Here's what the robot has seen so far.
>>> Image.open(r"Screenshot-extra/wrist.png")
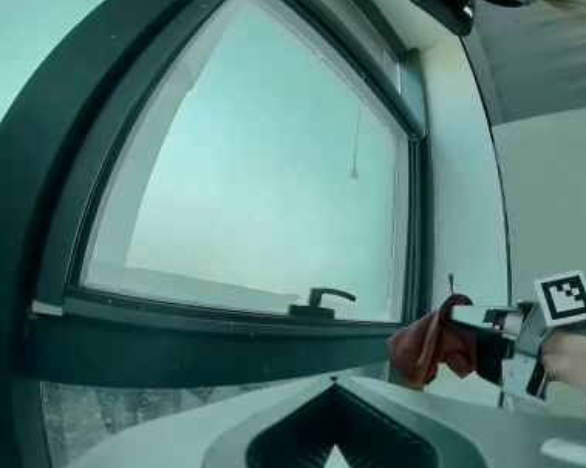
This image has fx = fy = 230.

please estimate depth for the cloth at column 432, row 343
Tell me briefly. Roughly 26.6 cm.
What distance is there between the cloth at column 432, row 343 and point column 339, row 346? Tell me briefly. Roughly 21.0 cm in a straight line.
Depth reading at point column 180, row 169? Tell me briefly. Approximately 36.1 cm.
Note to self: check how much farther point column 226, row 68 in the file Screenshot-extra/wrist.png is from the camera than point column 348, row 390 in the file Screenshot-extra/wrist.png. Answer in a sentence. Point column 226, row 68 in the file Screenshot-extra/wrist.png sits 34.9 cm further back.
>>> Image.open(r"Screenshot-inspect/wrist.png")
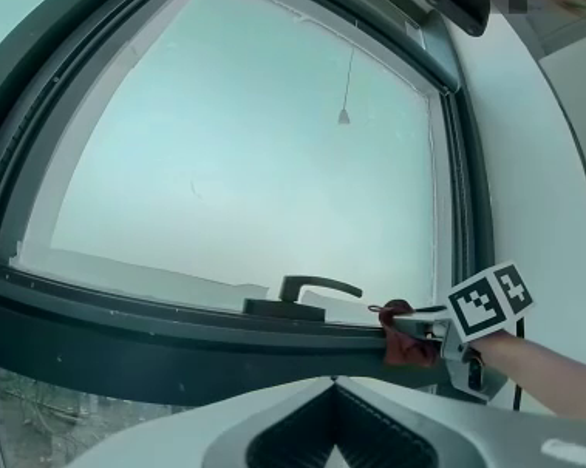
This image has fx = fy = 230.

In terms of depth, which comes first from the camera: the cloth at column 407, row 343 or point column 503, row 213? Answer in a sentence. The cloth at column 407, row 343 is nearer the lens.
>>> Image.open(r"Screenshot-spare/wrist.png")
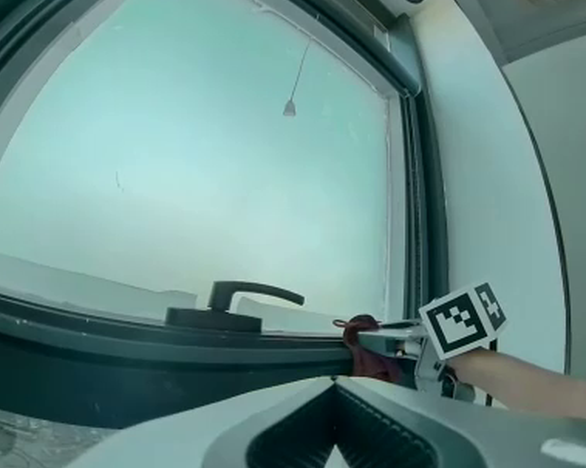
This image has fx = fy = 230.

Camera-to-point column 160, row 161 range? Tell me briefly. About 31.7 cm.
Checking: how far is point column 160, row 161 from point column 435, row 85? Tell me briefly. Approximately 93.7 cm.
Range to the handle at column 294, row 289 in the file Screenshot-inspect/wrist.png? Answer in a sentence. It's roughly 31.7 cm from the lens.
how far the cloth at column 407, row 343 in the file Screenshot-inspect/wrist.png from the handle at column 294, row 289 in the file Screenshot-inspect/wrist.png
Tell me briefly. 18.9 cm
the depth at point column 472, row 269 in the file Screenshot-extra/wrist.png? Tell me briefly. Depth: 61.8 cm.
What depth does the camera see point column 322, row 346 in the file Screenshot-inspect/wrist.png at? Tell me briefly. Looks like 27.3 cm.
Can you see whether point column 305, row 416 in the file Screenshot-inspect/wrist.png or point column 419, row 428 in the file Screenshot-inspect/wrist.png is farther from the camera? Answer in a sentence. Point column 305, row 416 in the file Screenshot-inspect/wrist.png is more distant.
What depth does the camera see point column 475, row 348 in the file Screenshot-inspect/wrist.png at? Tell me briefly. Somewhere near 20.0 cm.
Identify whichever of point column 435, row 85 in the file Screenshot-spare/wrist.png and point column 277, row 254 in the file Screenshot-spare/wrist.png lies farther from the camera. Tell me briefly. Probably point column 435, row 85 in the file Screenshot-spare/wrist.png.
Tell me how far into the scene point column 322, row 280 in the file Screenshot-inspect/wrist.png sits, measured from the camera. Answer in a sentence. It's roughly 33.2 cm from the lens.
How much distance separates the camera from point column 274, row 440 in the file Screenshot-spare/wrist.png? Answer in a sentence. I'd estimate 6.0 cm.
